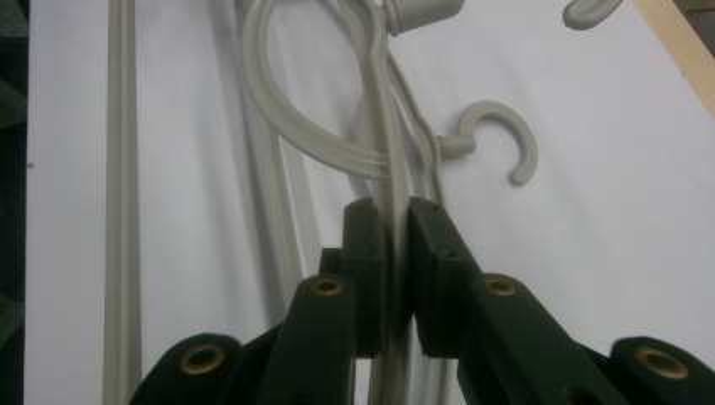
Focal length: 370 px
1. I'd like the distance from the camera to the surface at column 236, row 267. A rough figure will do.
I'd estimate 19 cm.
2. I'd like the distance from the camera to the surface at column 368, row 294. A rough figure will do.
I'd estimate 7 cm.
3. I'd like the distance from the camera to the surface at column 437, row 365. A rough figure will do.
I'd estimate 19 cm.
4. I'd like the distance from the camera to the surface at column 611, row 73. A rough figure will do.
I'd estimate 31 cm.
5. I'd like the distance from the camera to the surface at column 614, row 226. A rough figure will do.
I'd estimate 25 cm.
